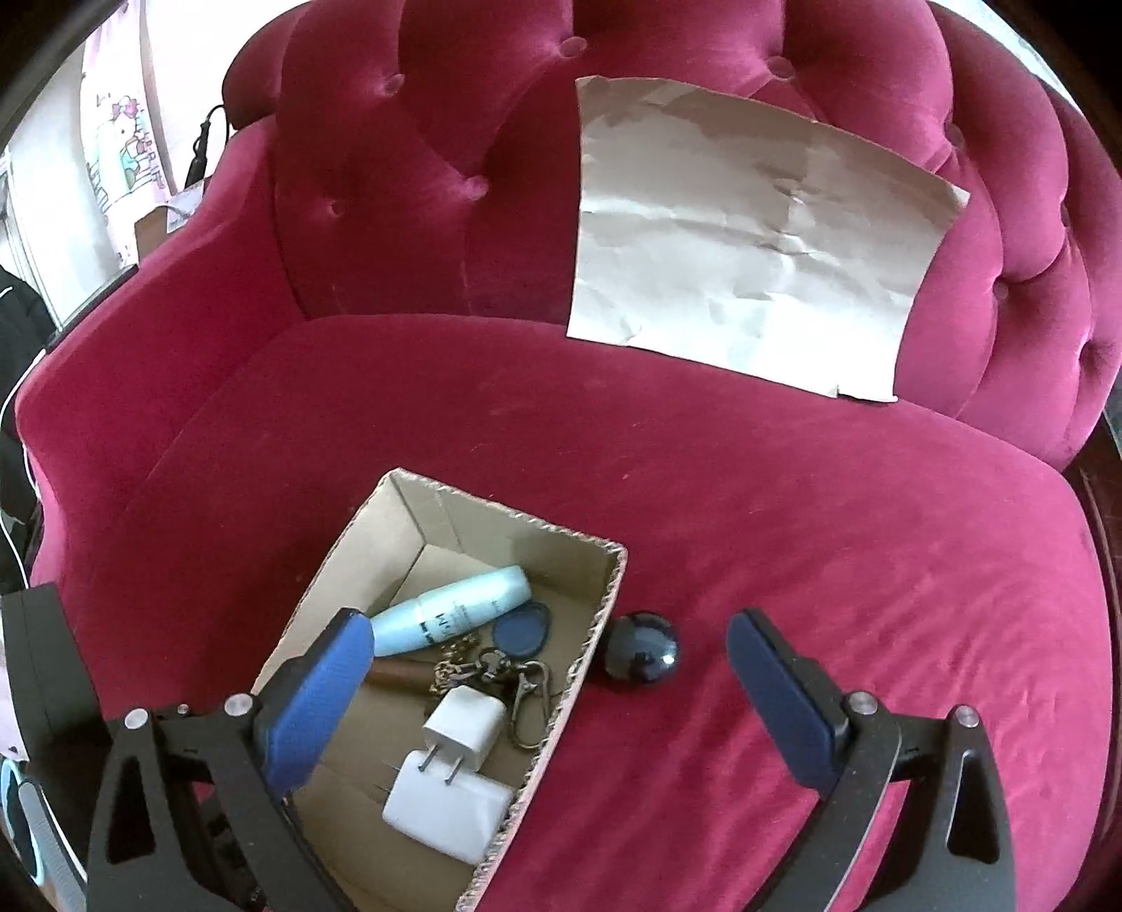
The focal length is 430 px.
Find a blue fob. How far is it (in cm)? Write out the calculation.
Location: (519, 628)
Edges: (495, 650), (551, 617)
Size in pixels = √((551 - 495)² + (650 - 617)²) = 65 px
Physical size ≈ 3.3 cm
Distance = focal length · physical size / size in pixels = 430 · 3.3 / 65 = 21.8 cm
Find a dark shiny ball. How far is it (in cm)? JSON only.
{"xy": [642, 645], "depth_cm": 17.5}
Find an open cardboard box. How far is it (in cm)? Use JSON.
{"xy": [329, 561], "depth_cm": 16.9}
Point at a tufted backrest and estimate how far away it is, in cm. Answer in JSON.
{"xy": [435, 162], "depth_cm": 31.5}
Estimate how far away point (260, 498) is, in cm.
28.1
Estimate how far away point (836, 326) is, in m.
0.30
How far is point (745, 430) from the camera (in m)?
0.29
